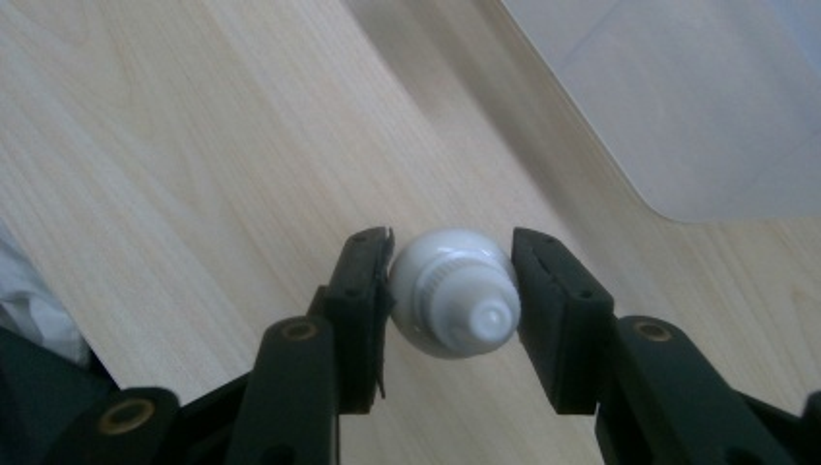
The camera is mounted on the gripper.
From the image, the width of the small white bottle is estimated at 0.026 m.
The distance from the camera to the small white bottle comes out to 0.079 m.
